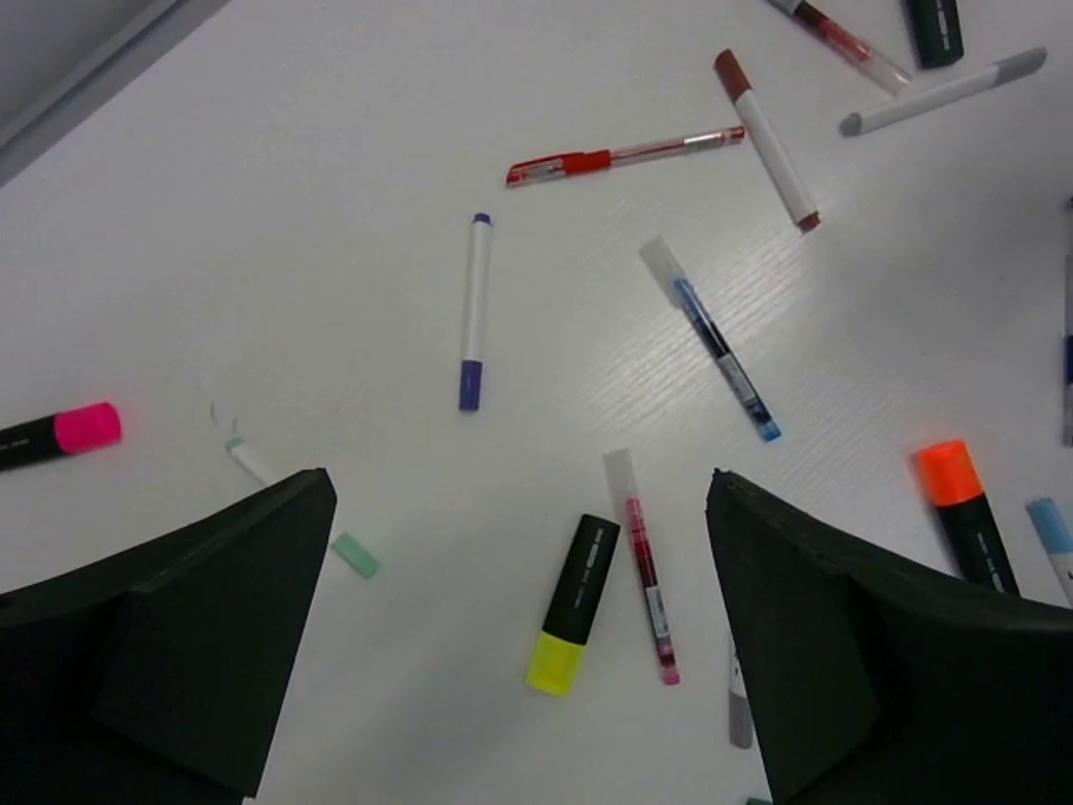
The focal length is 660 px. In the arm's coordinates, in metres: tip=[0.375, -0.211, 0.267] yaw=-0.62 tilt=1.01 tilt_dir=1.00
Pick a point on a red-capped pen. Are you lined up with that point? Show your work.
Red-capped pen: at (560, 166)
Spot straight below the gripper: (564, 490)
Gap right in the picture ≈ 0.000 m
Gap up in the picture ≈ 0.199 m
Picture right, in the arm's axes = (cos(yaw), sin(yaw)) = (cos(-0.62), sin(-0.62)) = (0.814, -0.581)
Picture up, in the arm's axes = (-sin(yaw), cos(yaw)) = (0.581, 0.814)
Move = gap right × picture right + gap up × picture up = 0.000 × (0.814, -0.581) + 0.199 × (0.581, 0.814) = (0.116, 0.162) m
Target = tip + move = (0.375, -0.211) + (0.116, 0.162) = (0.491, -0.049) m
Length of the move = √(0.116² + 0.162²) = 0.199 m
Lined up (within 0.02 m)? 0.199 ≥ 0.02, so no
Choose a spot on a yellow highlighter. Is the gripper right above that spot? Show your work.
Yellow highlighter: at (575, 599)
Spot straight below the gripper: (564, 490)
Gap right in the picture ≈ 0.007 m
Gap up in the picture ≈ -0.063 m
Picture right, in the arm's axes = (cos(yaw), sin(yaw)) = (cos(-0.62), sin(-0.62)) = (0.814, -0.581)
Picture up, in the arm's axes = (-sin(yaw), cos(yaw)) = (0.581, 0.814)
Move = gap right × picture right + gap up × picture up = 0.007 × (0.814, -0.581) + (-0.063) × (0.581, 0.814) = (-0.031, -0.055) m
Target = tip + move = (0.375, -0.211) + (-0.031, -0.055) = (0.344, -0.266) m
Length of the move = √((-0.031)² + (-0.055)²) = 0.063 m
Lined up (within 0.02 m)? 0.063 ≥ 0.02, so no
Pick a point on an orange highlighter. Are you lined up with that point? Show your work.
Orange highlighter: at (948, 473)
Spot straight below the gripper: (564, 490)
Gap right in the picture ≈ 0.220 m
Gap up in the picture ≈ 0.007 m
Picture right, in the arm's axes = (cos(yaw), sin(yaw)) = (cos(-0.62), sin(-0.62)) = (0.814, -0.581)
Picture up, in the arm's axes = (-sin(yaw), cos(yaw)) = (0.581, 0.814)
Move = gap right × picture right + gap up × picture up = 0.220 × (0.814, -0.581) + 0.007 × (0.581, 0.814) = (0.183, -0.122) m
Target = tip + move = (0.375, -0.211) + (0.183, -0.122) = (0.558, -0.333) m
Length of the move = √(0.183² + (-0.122)²) = 0.220 m
Lined up (within 0.02 m)? 0.220 ≥ 0.02, so no
